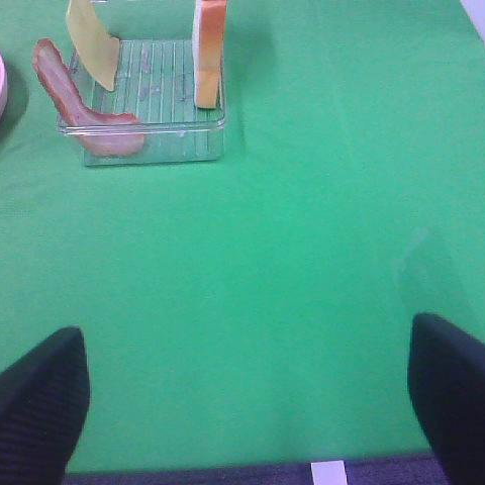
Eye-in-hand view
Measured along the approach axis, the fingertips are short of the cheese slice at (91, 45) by 398 mm.
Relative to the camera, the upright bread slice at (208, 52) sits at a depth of 418 mm.
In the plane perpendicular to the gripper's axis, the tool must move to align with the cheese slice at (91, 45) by 129 mm left and 58 mm up.
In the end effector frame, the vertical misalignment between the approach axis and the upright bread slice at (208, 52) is 56 mm up.
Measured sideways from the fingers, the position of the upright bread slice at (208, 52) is 19 mm left.
